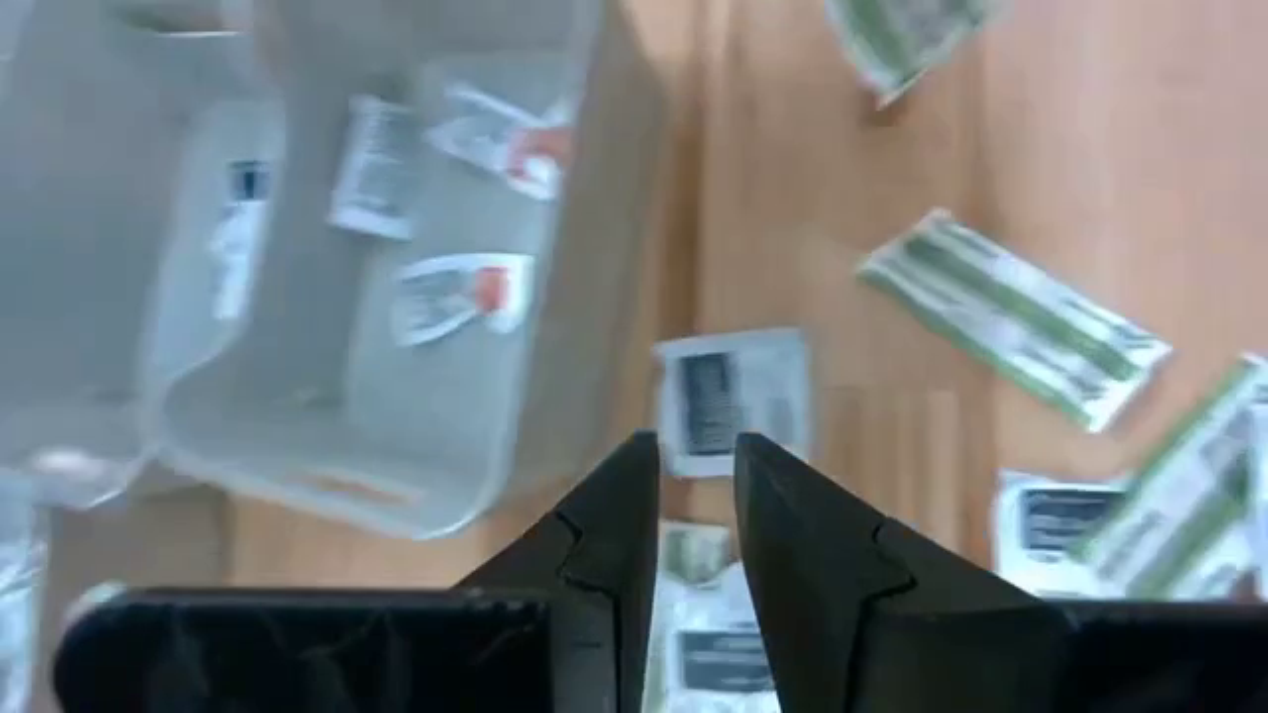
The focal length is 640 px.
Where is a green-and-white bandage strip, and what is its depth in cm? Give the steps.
Pixel: (1080, 357)
Edges: (982, 358), (1040, 270)
Span in pixels = √((1040 − 982)² + (358 − 270)²) = 105 px
Physical span ≈ 3.3 cm
Distance from the camera = focal length × physical span ÷ span in pixels = 640 × 3.3 ÷ 105 = 20.1 cm
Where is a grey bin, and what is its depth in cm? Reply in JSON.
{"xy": [353, 426], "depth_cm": 27.7}
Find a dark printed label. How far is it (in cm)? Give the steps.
Pixel: (710, 395)
Edges: (707, 356), (715, 454)
Span in pixels = √((715 − 707)² + (454 − 356)²) = 98 px
Physical span ≈ 3.6 cm
Distance from the camera = focal length × physical span ÷ span in pixels = 640 × 3.6 ÷ 98 = 23.5 cm
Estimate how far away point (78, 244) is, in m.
0.30
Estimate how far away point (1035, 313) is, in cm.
20.3
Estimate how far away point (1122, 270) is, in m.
0.20
